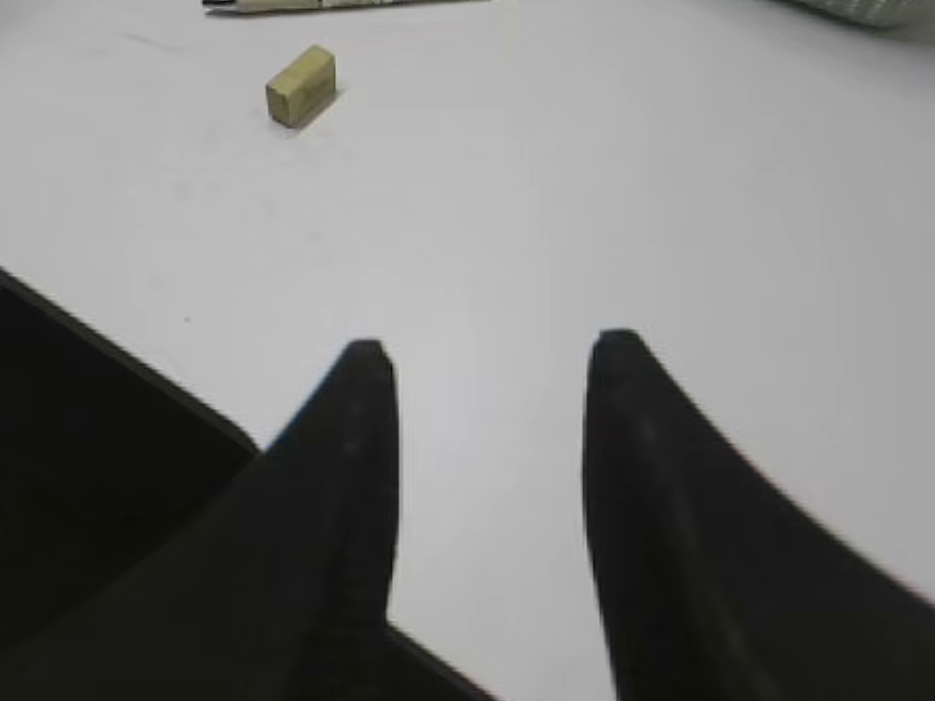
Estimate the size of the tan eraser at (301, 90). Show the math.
True size ≈ 3.4 cm
Edges: (272, 115), (334, 63)
Apparent size = √((334 - 272)² + (115 - 63)²) = 81 px
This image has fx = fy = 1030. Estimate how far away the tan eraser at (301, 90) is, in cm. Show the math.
Depth = focal length × true size / apparent size = 1030 × 3.4 / 81 = 43.2 cm
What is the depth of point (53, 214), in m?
0.41
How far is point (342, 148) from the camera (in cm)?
43.9
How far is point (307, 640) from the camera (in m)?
0.07
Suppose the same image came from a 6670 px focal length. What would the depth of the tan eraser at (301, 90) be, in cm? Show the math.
Depth = focal length × true size / apparent size = 6670 × 3.4 / 81 = 280.0 cm
